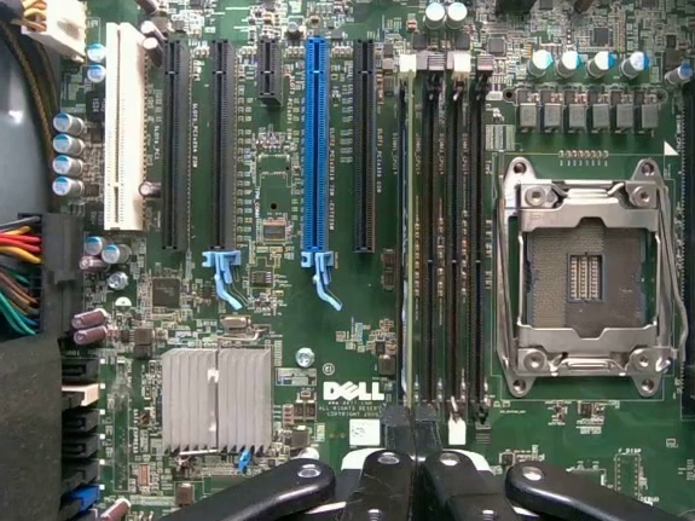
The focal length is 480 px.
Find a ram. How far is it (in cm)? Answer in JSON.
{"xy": [405, 247], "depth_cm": 19.4}
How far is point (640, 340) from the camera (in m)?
0.204
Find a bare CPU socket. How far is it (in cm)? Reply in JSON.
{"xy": [586, 278], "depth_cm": 20.9}
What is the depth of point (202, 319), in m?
0.211
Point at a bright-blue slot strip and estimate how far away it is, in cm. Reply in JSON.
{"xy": [317, 151], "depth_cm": 20.4}
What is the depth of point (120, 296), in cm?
21.2
